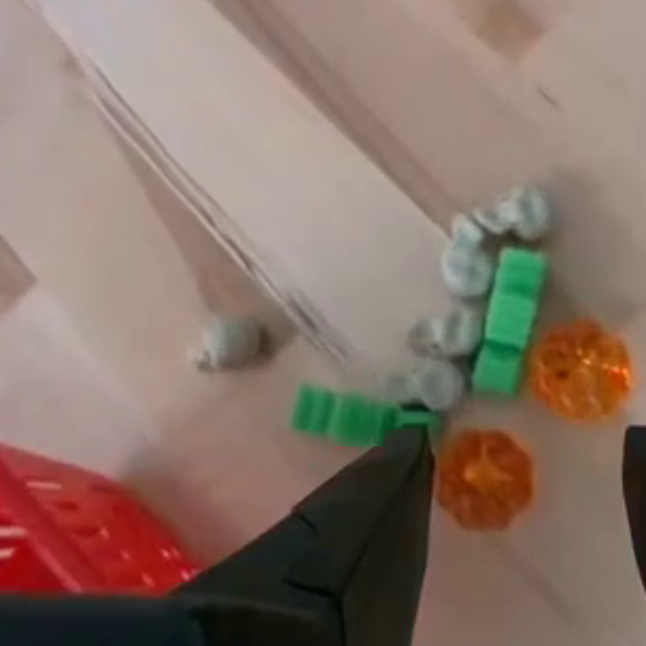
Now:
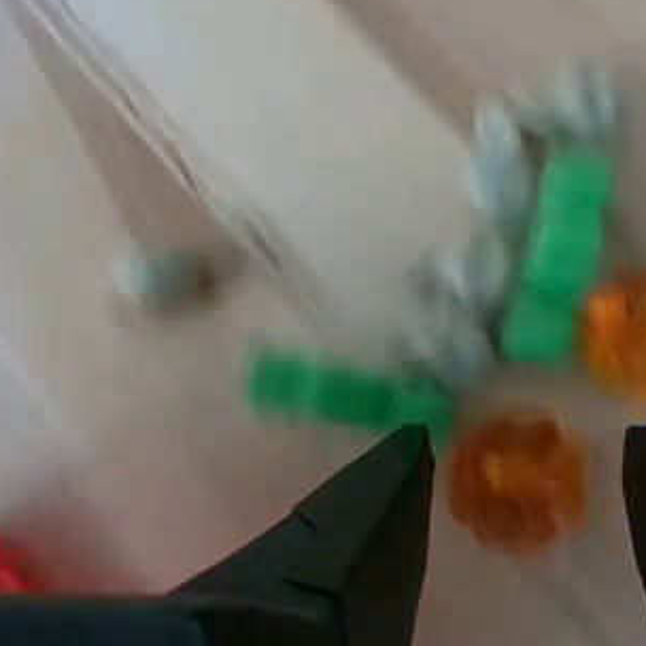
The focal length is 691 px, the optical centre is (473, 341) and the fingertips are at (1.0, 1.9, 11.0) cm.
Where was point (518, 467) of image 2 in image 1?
[486, 469]
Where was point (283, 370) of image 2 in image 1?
[318, 402]
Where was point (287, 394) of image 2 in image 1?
[322, 418]
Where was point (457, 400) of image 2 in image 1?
[442, 422]
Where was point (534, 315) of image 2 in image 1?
[492, 362]
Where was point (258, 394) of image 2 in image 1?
[301, 419]
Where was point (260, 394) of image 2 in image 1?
[302, 419]
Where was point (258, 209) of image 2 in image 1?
[299, 289]
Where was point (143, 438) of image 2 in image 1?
[223, 453]
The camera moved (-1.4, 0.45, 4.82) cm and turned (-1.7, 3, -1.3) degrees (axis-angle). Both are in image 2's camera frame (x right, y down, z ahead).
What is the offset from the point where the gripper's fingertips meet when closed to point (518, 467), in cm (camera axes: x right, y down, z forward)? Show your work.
In image 1: (486, 469)
Lens distortion: small
With the camera's turn undone = (486, 469) rotated by (1.7, -3, 1.3) degrees = (447, 448)
Parallax in x = 447 - 518 = -71 px
Pixels from centre = 447 - 473 = -26 px
Depth = (focal length * move right - pixels from centre * move ahead) / parallax = (691 * (-1.4) - (-26) * 4.82) / (-71) = (-967.4 - (-125.32)) / (-71) = -842.08 / (-71) = 11.9 cm
Right of the camera = (x - centre x) * depth / focal length = (518 - 473) * 11.9 / 691 = 0.8 cm
Down from the camera = (y - centre y) * depth / focal length = (467 - 341) * 11.9 / 691 = 2.2 cm
Offset = (right, down, depth) - fingertips = (0.8, 2.2, 11.9) - (1.0, 1.9, 11.0) = (-0.2, 0.3, 0.9) cm
Between the fingers? maybe
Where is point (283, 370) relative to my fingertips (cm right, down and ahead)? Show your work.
In image 1: (318, 402)
Lens distortion: small
With the camera's turn undone = (318, 402) rotated by (1.7, -3, 1.3) degrees = (279, 378)
Parallax in y = 378 - 370 = 8 px, too small to triangulate
Estimated depth ≈ 11.5 cm
Right of the camera = (x - centre x) * depth / focal length = (283 - 473) * 11.5 / 691 = -3.2 cm
Down from the camera = (y - centre y) * depth / focal length = (370 - 341) * 11.5 / 691 = 0.5 cm
Offset = (right, down, depth) - fingertips = (-3.2, 0.5, 11.5) - (1.0, 1.9, 11.0) = (-4.2, -1.4, 0.5) cm
Between the fingers? maybe
